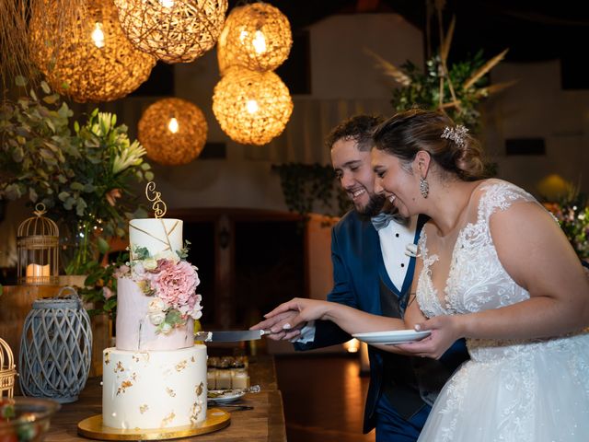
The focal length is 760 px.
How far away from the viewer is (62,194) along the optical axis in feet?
11.0

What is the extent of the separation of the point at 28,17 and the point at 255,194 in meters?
8.36

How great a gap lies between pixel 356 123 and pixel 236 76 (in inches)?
109

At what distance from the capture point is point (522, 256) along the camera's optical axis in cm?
204

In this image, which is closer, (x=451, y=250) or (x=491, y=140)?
(x=451, y=250)

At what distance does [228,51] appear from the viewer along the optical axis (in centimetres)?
515

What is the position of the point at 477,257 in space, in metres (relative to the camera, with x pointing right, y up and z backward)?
(0.53, -0.11, -2.21)

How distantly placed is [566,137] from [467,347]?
31.4 feet

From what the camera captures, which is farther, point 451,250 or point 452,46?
point 452,46

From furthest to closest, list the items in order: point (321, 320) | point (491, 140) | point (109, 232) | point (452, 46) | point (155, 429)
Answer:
point (491, 140), point (452, 46), point (109, 232), point (321, 320), point (155, 429)

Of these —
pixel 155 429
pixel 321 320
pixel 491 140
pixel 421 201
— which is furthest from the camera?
pixel 491 140

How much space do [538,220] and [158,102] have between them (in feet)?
19.8

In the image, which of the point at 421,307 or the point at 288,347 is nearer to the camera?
the point at 421,307

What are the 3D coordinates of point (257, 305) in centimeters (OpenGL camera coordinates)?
(-62, -140, -1268)

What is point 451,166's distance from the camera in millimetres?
2422

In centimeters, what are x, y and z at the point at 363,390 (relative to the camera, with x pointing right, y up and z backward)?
(79, -193, -870)

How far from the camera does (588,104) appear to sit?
1117cm

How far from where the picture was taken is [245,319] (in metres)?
12.7

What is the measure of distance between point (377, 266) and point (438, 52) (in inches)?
173

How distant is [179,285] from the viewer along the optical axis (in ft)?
6.93

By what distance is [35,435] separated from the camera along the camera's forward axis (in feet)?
3.57

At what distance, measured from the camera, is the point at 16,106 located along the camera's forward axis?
9.97 feet

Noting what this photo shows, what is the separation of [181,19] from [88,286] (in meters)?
1.24
